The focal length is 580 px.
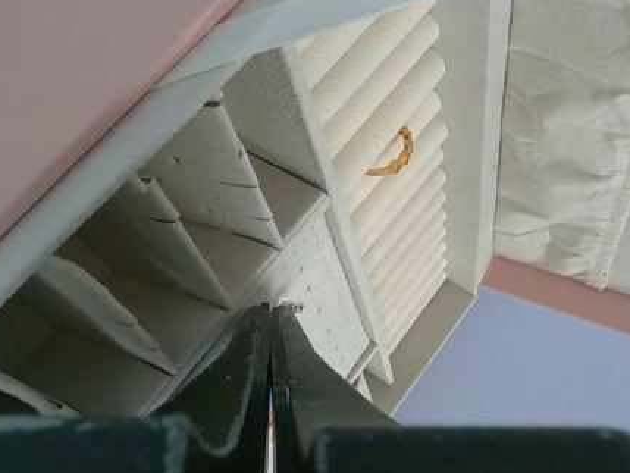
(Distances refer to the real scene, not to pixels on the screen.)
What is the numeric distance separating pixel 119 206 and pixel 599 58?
14.7 centimetres

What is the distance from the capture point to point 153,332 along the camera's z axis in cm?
13.7

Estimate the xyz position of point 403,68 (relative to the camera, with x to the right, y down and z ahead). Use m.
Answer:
(0.025, -0.049, 0.169)

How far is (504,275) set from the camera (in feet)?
0.982

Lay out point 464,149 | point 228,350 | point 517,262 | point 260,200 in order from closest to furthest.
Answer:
point 228,350 → point 260,200 → point 464,149 → point 517,262

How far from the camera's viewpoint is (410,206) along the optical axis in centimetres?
22.2

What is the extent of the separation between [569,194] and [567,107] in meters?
0.047

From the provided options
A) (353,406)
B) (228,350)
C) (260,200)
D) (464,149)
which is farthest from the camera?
(464,149)

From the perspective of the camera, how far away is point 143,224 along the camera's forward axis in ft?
0.371

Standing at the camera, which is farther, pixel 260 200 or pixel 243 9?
pixel 260 200

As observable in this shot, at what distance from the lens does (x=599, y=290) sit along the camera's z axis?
0.931ft

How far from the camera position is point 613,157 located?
0.206 meters

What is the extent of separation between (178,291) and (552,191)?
16.0 cm

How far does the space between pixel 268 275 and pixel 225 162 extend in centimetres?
3.6

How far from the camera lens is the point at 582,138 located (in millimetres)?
204

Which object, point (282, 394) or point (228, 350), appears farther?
point (228, 350)

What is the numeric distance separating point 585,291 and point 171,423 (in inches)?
11.35

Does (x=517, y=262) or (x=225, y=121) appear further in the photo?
(x=517, y=262)

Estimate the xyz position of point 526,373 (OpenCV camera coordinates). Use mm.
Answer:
(191, 125, 531)

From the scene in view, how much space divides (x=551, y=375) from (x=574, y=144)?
0.375 metres

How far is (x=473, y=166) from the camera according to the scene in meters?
0.220

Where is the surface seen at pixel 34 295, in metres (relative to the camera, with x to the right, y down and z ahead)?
(-0.063, 0.013, 0.124)

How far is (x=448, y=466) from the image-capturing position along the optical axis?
33mm
